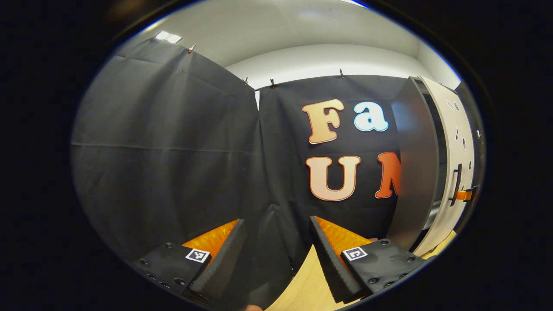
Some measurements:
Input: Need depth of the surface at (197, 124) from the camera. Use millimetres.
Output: 494 millimetres
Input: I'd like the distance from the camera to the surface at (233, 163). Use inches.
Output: 27.2 inches
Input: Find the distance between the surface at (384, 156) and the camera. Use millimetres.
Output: 645 millimetres
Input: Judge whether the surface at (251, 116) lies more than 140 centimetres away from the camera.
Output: no
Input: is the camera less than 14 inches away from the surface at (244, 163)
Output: no
